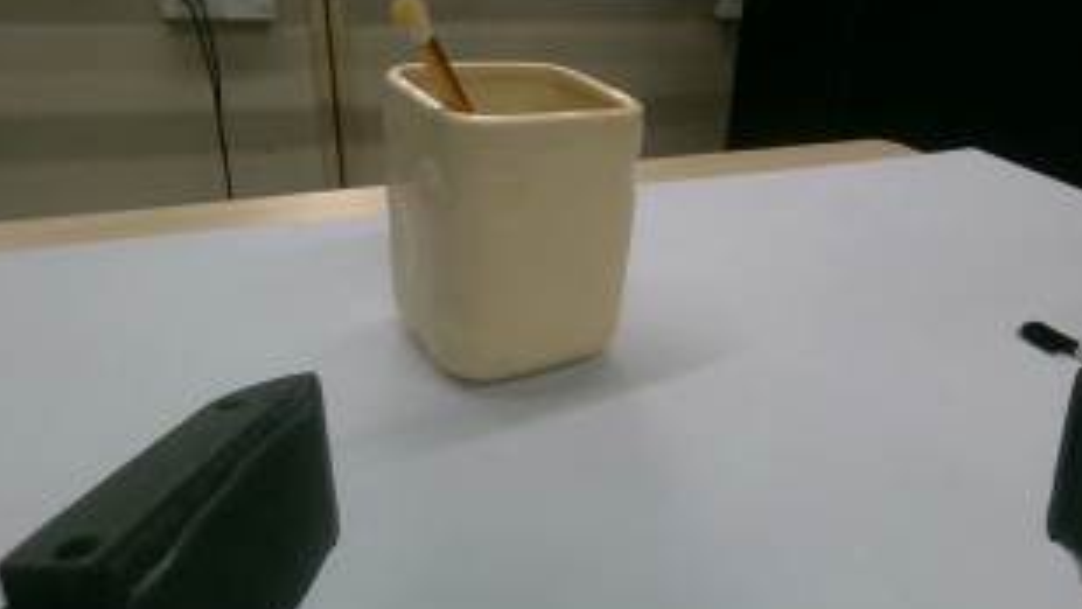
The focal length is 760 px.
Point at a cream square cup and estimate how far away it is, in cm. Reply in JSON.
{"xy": [509, 180], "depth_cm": 26.2}
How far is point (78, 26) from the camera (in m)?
1.144
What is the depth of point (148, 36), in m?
1.202
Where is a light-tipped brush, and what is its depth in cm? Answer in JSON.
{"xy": [411, 19], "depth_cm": 23.5}
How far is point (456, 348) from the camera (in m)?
0.296
